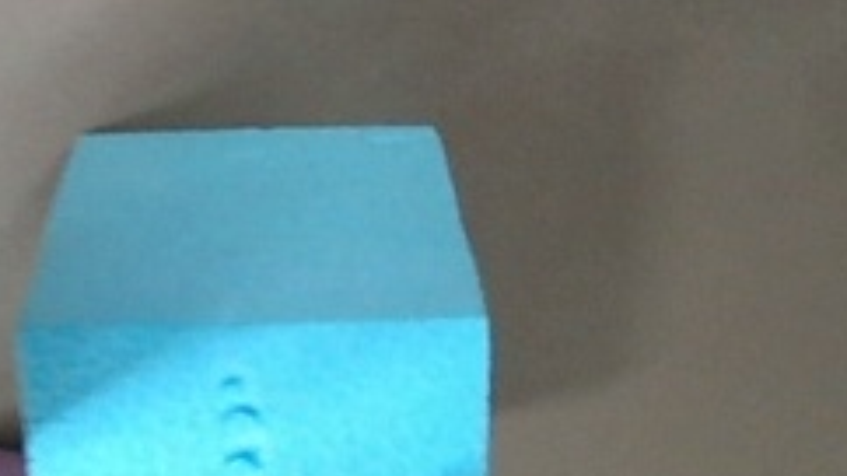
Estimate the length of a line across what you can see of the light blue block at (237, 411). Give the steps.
Real size ≈ 5.8 cm
Edge pixels: (27, 417), (489, 405)
Size in the image = √((489 − 27)² + (417 − 405)²) = 462 px
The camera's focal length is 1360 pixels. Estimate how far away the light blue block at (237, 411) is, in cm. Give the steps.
Depth = focal length × real size ÷ size in the image = 1360 × 5.8 ÷ 462 = 17.1 cm
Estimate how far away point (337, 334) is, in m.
0.166
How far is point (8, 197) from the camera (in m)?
0.229
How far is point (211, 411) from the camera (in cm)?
17.1
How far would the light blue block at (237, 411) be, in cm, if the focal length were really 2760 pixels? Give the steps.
Depth = focal length × real size ÷ size in the image = 2760 × 5.8 ÷ 462 = 34.6 cm
